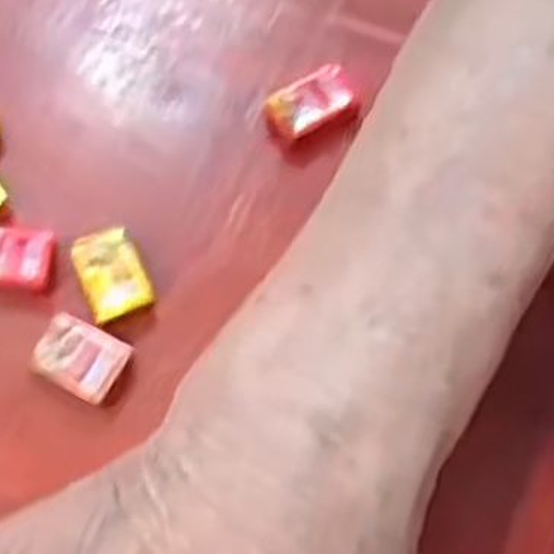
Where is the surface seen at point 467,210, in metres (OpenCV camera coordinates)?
(0.040, -0.014, 0.227)

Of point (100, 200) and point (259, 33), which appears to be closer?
point (100, 200)

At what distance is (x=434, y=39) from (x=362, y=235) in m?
0.05

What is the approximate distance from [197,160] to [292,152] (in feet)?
0.09

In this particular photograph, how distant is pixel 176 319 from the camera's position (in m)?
0.29

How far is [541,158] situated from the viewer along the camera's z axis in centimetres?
23.1

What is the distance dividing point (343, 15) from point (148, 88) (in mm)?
67

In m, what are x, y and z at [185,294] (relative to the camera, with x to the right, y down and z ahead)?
(-0.026, 0.005, 0.298)

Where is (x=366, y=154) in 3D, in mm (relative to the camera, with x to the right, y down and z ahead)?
(20, -27, 238)

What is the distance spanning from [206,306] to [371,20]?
11.2 cm

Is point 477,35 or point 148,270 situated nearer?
point 477,35

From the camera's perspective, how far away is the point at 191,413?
0.726ft

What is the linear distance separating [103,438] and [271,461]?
0.08 meters

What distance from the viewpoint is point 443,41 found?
0.24 m

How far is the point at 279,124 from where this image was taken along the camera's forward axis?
0.32m

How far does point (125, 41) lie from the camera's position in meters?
0.34

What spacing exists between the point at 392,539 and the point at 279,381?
0.04 metres

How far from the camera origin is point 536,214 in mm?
229

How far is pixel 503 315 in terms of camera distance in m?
0.22

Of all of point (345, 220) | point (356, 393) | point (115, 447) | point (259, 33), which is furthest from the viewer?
point (259, 33)

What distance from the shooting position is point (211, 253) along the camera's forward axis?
30.4 cm

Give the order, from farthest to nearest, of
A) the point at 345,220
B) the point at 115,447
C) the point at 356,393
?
the point at 115,447 > the point at 345,220 > the point at 356,393
